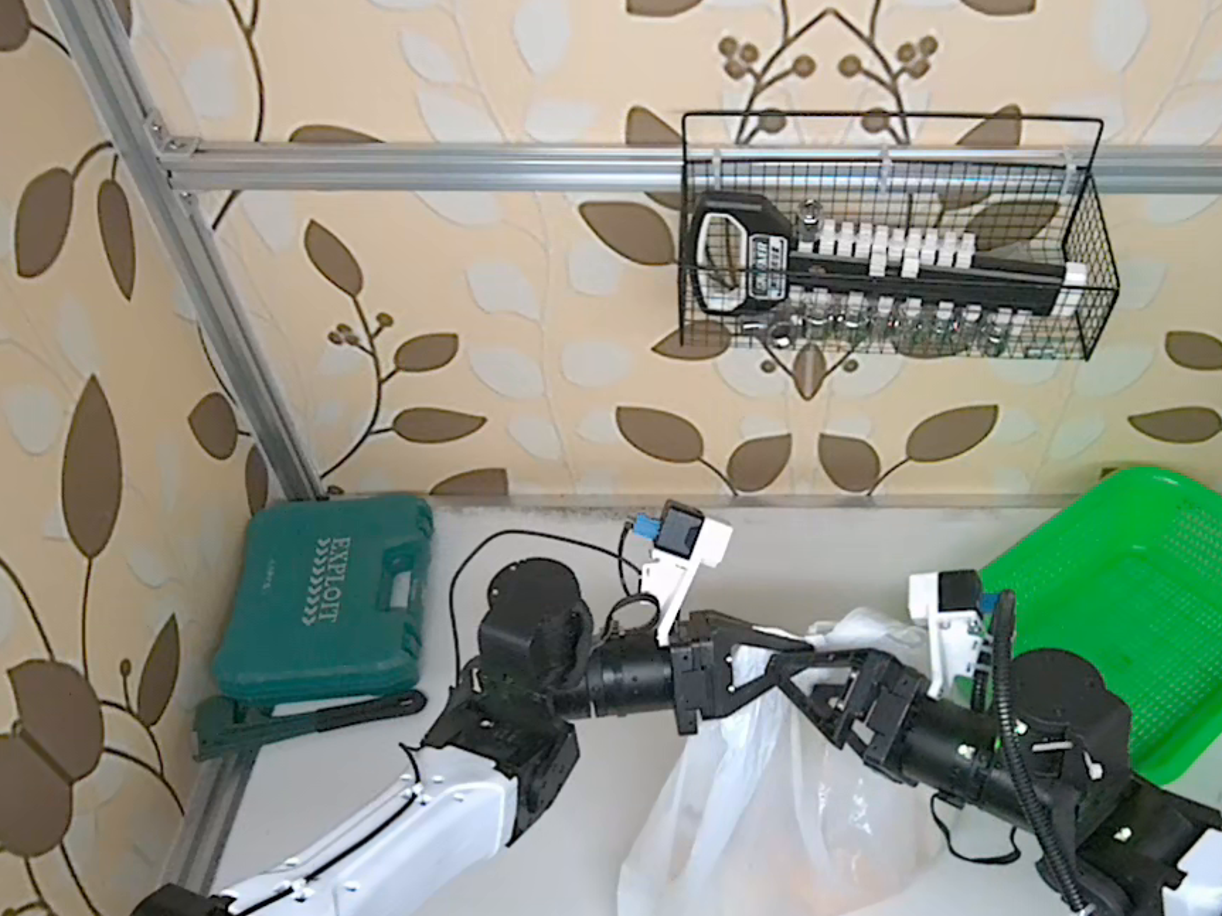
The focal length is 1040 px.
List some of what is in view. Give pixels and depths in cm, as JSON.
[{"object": "green plastic tool case", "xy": [326, 602], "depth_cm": 108.1}]
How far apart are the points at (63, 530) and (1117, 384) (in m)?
1.028
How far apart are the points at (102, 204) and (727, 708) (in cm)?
70.8
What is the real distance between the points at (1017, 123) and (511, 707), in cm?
68.1
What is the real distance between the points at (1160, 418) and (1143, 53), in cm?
41.3
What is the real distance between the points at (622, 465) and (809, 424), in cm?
22.6
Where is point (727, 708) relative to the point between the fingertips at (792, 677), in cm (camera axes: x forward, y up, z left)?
-2.7, -1.9, 4.6
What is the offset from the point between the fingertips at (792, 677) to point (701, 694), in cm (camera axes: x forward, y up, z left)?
-6.5, -0.7, 6.2
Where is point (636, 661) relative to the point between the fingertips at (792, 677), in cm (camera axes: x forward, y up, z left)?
-4.8, 1.4, 10.6
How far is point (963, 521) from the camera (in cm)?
123.5
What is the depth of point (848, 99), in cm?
91.0
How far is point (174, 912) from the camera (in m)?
0.459
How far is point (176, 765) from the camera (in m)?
1.006
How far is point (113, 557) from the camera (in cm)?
91.5
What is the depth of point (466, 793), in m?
0.592
